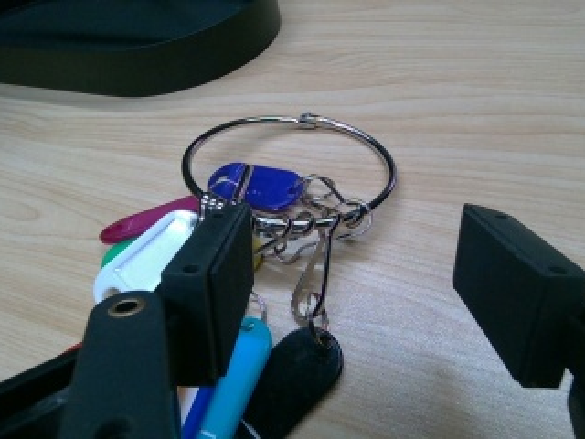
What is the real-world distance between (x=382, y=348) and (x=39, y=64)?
0.269 m

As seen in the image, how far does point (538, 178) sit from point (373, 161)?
0.068m

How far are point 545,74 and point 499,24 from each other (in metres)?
0.059

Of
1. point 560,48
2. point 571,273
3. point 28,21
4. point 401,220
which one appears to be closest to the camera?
point 571,273

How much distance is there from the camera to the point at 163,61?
0.759 feet

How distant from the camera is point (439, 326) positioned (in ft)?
0.404

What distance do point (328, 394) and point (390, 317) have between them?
0.103 ft

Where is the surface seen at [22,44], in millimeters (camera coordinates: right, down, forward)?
(-216, -140, 335)

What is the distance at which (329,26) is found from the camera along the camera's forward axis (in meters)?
0.270

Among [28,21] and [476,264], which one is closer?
[476,264]

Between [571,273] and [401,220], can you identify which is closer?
[571,273]

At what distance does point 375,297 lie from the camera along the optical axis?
134 mm

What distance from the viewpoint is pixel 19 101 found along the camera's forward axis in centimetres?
27.3

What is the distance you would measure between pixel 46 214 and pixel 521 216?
207 mm

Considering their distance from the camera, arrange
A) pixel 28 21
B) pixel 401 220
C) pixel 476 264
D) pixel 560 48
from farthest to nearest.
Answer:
pixel 28 21 → pixel 560 48 → pixel 401 220 → pixel 476 264

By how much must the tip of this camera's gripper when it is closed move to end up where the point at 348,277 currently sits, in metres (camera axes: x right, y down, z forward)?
(0.003, 0.014, 0.030)

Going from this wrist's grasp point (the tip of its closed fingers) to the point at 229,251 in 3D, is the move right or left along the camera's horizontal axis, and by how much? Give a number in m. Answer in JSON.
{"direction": "left", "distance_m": 0.030}

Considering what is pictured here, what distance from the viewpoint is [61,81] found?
26.5 cm

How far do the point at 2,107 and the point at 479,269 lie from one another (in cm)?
30.7

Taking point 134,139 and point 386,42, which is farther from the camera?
point 386,42

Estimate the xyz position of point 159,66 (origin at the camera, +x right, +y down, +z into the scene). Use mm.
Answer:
(-75, -88, 234)

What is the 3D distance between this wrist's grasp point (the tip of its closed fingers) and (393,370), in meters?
0.042

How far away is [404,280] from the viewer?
13.6 centimetres

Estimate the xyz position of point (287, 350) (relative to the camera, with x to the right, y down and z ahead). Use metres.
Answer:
(-0.001, 0.040, 0.123)

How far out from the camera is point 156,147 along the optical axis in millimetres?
213

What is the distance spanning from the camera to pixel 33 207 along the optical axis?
0.199 meters

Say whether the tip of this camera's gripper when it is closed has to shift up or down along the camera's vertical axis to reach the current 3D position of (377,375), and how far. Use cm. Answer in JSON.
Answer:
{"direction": "down", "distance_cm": 4.1}
